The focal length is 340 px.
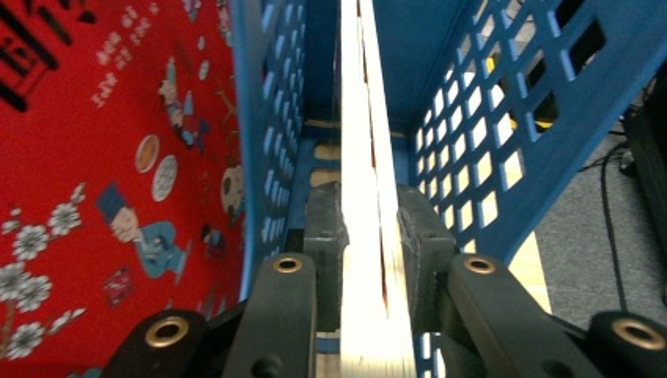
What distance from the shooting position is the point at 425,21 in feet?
0.610

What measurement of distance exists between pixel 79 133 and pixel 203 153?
0.060 meters

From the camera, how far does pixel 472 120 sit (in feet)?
0.491

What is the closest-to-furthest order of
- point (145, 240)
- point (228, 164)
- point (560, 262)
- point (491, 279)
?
point (491, 279), point (145, 240), point (228, 164), point (560, 262)

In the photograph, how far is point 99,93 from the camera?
87 millimetres

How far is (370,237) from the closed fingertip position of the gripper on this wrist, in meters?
0.031

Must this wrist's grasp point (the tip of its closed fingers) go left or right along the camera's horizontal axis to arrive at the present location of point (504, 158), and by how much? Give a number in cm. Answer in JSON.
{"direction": "right", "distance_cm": 5.1}

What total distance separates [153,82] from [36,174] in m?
0.047

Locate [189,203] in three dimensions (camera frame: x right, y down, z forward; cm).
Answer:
(-5.5, 0.6, 13.1)

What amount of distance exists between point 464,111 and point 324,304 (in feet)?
0.394

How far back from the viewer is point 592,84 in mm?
80

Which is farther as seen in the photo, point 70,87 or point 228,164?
point 228,164

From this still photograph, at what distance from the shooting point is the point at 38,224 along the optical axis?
0.238ft

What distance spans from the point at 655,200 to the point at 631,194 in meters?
0.060

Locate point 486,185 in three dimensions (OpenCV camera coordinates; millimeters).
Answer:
(58, -2, 128)

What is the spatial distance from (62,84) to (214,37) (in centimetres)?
8.1

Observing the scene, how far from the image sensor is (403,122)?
0.836 feet

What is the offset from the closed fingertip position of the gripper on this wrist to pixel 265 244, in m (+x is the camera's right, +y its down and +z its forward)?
(-0.032, 0.013, 0.005)

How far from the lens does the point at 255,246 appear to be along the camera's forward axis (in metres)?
0.092

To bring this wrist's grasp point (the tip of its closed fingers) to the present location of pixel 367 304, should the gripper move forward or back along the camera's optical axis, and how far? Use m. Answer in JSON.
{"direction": "back", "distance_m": 0.042}

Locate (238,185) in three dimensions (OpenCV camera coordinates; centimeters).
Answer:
(-4.9, -0.2, 17.7)

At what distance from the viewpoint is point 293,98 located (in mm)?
172

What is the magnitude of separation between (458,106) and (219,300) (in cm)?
15.0

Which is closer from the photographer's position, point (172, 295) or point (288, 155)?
point (172, 295)

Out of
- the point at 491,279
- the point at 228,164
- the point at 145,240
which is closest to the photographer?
the point at 491,279

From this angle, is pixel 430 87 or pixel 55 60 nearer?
pixel 55 60

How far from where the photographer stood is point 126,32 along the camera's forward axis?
9.5 cm
